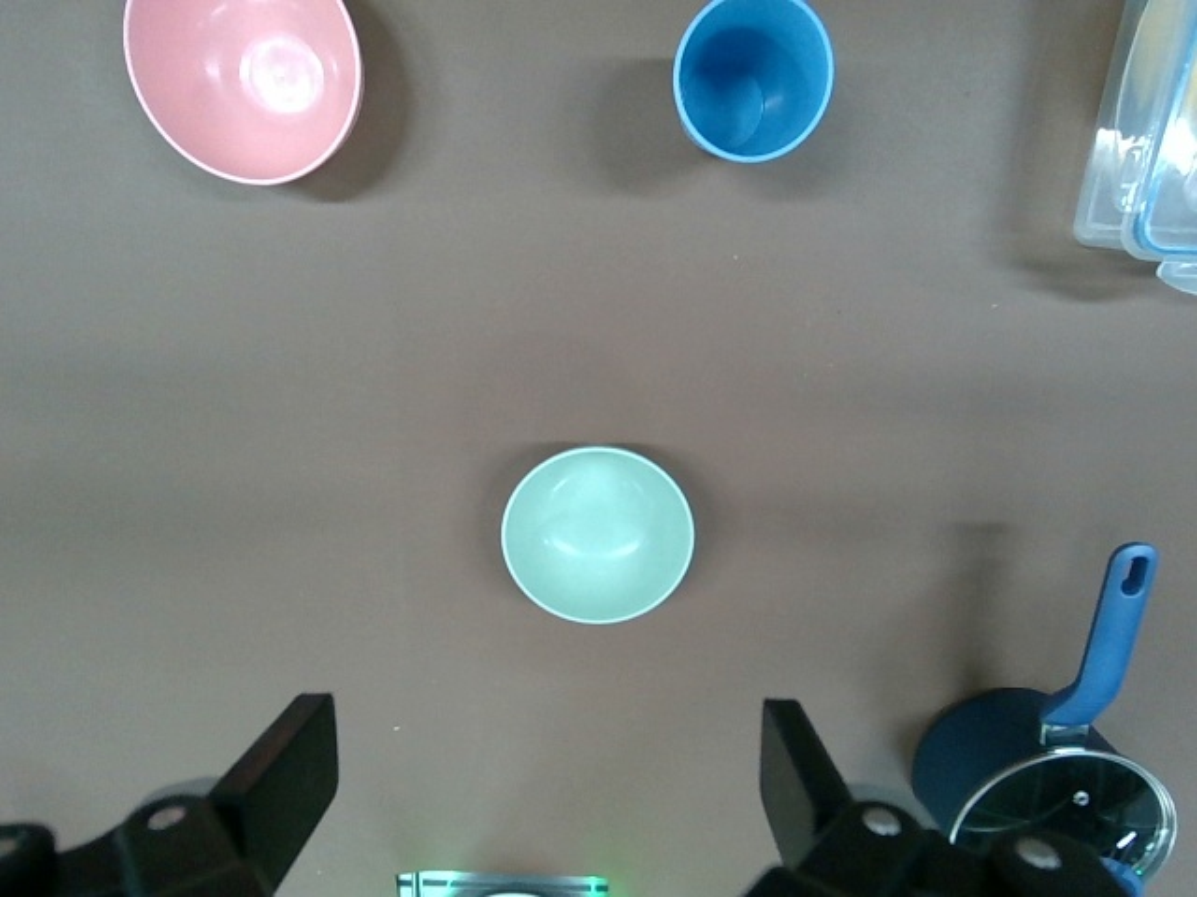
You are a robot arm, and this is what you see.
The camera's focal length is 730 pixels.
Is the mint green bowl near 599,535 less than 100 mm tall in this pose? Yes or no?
Yes.

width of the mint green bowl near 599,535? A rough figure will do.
Approx. 138 mm.

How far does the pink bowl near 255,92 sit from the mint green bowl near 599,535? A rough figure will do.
Approx. 384 mm.

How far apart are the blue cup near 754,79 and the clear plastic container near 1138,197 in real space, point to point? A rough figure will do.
Approx. 243 mm.

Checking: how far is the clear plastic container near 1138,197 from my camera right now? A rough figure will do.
Approx. 432 mm.

